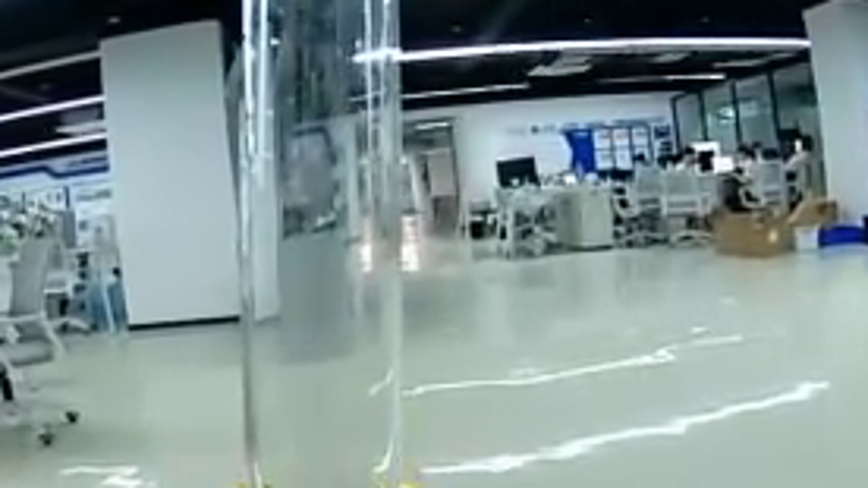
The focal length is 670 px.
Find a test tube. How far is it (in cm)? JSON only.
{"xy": [316, 114], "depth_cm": 9.0}
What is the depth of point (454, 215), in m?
5.725
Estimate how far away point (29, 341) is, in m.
2.828
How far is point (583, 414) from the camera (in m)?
2.495
